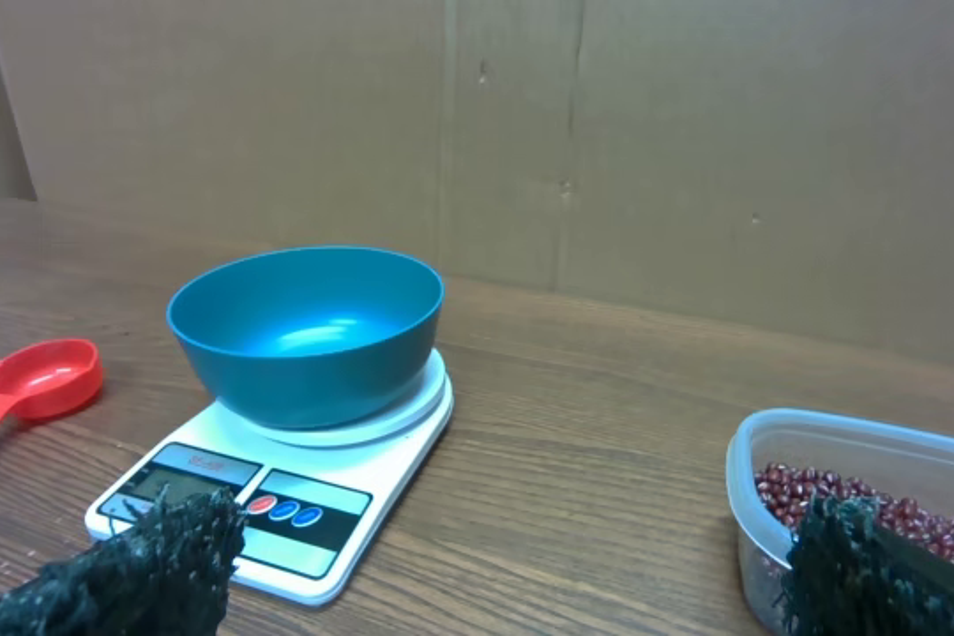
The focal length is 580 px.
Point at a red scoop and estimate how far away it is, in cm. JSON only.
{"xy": [45, 380], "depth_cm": 41.9}
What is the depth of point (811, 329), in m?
0.590
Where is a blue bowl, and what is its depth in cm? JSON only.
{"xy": [304, 324], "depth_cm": 44.4}
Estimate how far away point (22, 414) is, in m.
0.385
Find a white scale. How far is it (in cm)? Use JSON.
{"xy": [317, 483], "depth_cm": 32.9}
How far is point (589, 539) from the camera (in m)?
0.330
